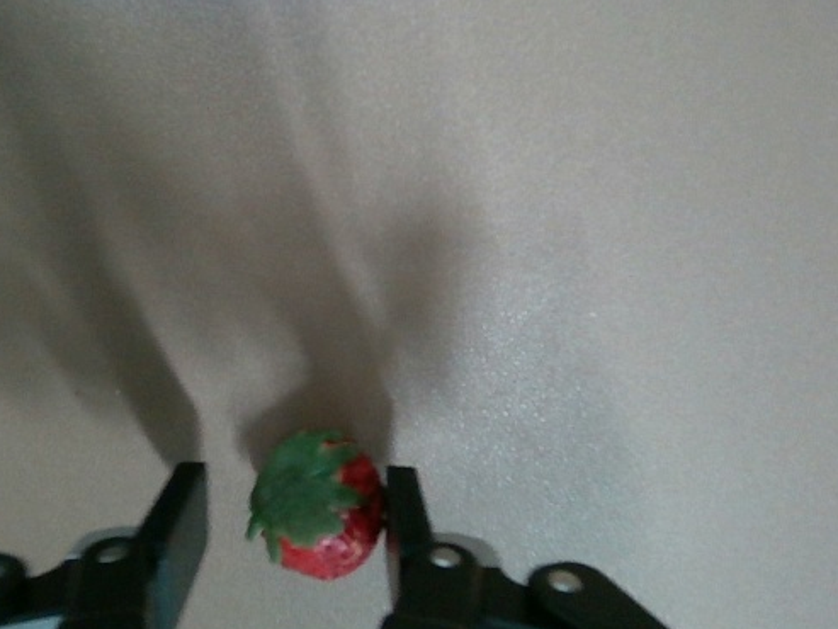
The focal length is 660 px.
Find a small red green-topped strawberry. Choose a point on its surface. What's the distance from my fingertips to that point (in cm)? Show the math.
Where the fingertips would meet: at (293, 526), depth ~ 16.4 cm
Small red green-topped strawberry: at (317, 498), depth ~ 14.1 cm
Forward = object depth - fingertip depth = 14.1 - 16.4 = -2.3 cm
Right of the fingertips ~ 0.6 cm
Down from the fingertips ~ -1.5 cm
Total distance = sqrt(forward**2 + right**2 + down**2) = sqrt((-2.3)**2 + 0.6**2 + (-1.5)**2) = 2.8 cm
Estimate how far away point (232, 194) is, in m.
0.143
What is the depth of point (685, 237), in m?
0.147
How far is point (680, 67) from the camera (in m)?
0.135
